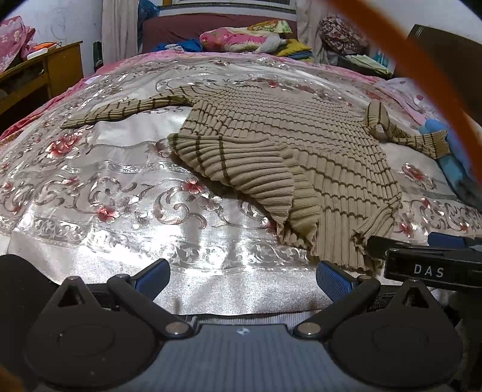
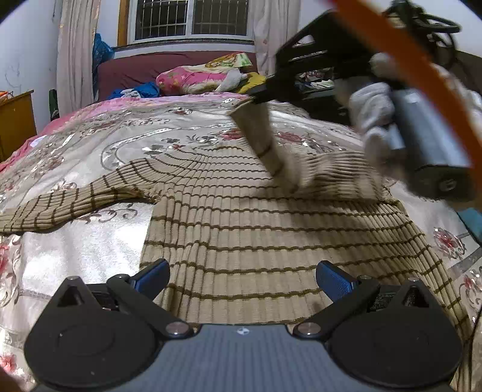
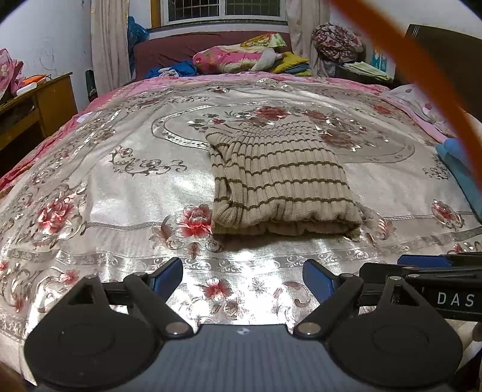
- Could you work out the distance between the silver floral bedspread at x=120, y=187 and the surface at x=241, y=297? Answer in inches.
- About 9.5 inches
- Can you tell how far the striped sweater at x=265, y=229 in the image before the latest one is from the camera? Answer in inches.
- About 9.4 inches
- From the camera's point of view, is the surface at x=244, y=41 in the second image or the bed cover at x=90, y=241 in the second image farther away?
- The surface at x=244, y=41 in the second image
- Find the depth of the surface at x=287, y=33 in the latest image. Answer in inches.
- About 64.6 inches
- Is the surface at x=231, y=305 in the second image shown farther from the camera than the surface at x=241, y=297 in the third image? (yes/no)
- No
